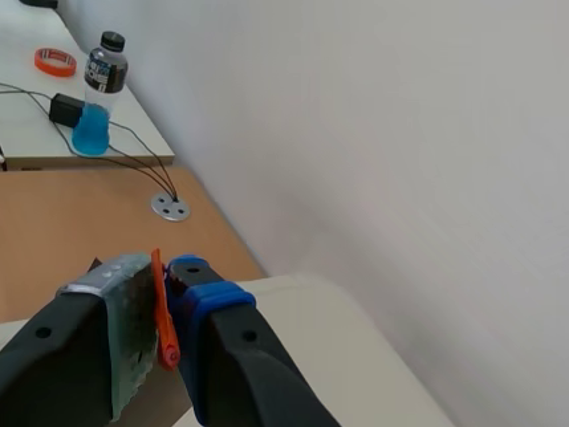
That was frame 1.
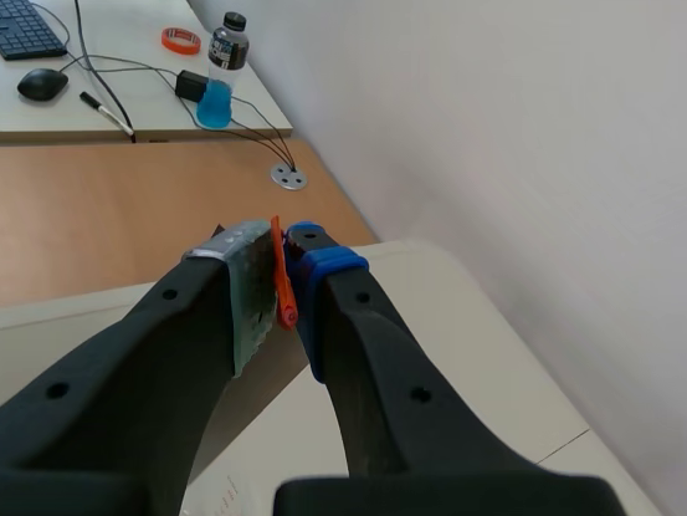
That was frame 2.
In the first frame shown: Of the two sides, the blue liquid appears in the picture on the left.
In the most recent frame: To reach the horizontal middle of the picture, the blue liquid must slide right.
